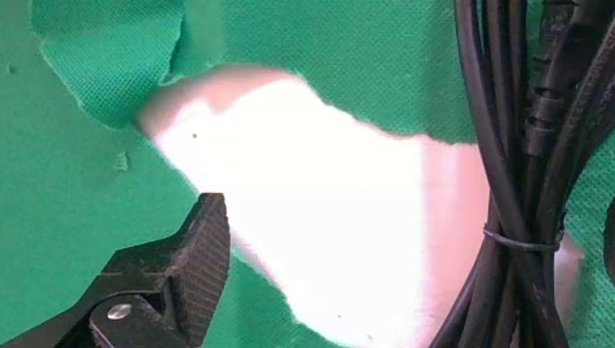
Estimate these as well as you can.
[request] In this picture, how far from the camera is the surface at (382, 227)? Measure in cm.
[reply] approximately 19.7 cm
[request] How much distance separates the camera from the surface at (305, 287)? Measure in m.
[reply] approximately 0.216 m
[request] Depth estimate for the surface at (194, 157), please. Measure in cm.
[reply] approximately 22.6 cm
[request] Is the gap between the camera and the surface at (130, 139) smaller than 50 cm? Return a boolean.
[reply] true
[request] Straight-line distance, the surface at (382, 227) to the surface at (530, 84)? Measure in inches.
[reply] approximately 2.8 in
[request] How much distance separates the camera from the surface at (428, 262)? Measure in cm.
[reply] approximately 19.2 cm
